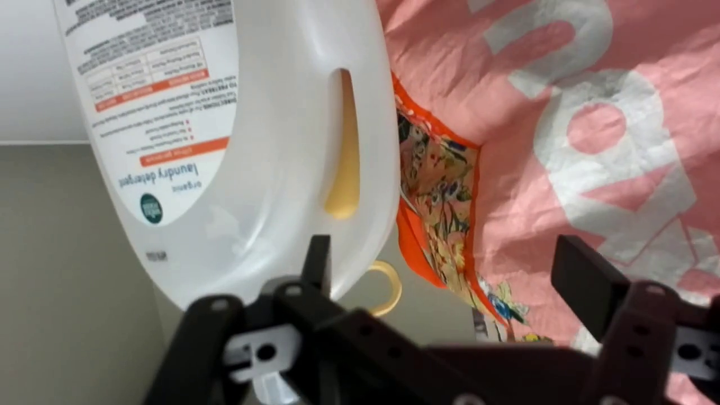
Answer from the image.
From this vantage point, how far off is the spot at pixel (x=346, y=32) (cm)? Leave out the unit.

20.1

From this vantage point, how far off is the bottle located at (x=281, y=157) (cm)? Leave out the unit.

19.9

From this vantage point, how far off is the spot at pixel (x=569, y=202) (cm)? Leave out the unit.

19.3

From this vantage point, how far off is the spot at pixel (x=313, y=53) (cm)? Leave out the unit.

20.1

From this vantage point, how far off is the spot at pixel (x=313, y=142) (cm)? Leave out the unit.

20.6

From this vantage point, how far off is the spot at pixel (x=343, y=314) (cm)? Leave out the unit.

9.8

